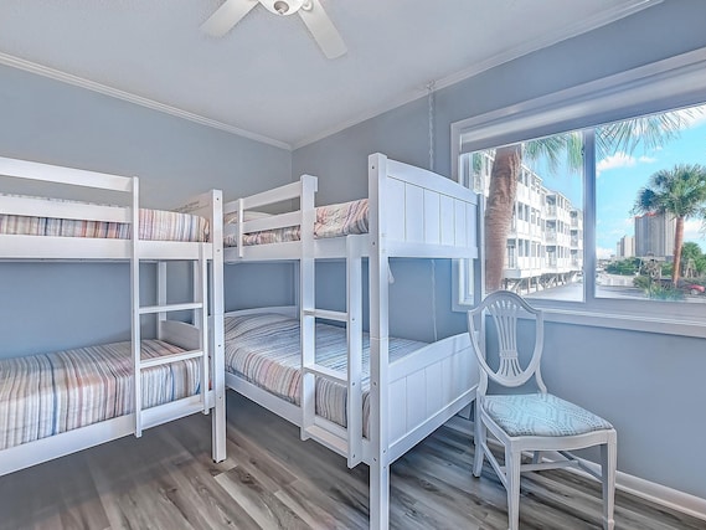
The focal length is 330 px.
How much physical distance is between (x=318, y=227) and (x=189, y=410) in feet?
4.32

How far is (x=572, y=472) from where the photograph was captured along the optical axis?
189cm

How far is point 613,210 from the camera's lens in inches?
73.8

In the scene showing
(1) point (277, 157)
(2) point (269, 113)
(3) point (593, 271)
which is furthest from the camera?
(1) point (277, 157)

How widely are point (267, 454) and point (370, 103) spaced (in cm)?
277

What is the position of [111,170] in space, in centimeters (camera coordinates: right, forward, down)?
(-187, 267, -73)

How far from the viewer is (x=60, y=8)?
71.6 inches

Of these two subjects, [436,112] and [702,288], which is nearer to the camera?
[702,288]

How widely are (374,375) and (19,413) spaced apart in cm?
151

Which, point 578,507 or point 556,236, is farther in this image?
point 556,236

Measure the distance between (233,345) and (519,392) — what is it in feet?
6.36

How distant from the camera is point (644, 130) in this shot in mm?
1791

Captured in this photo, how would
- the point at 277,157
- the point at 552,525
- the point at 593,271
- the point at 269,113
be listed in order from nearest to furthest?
the point at 552,525 → the point at 593,271 → the point at 269,113 → the point at 277,157

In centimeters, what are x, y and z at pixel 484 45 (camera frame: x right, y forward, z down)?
(83, 205, -137)

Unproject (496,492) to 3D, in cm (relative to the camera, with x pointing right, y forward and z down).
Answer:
(77, 174, 121)

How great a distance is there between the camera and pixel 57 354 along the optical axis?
233 centimetres

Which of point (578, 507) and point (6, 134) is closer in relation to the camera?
point (578, 507)

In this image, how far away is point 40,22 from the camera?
1.94 meters

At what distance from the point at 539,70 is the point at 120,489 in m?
3.42

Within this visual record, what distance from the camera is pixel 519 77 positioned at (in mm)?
2103

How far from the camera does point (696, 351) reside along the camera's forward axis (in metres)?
1.55

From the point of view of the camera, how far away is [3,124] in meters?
2.30

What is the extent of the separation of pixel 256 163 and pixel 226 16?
6.83 ft
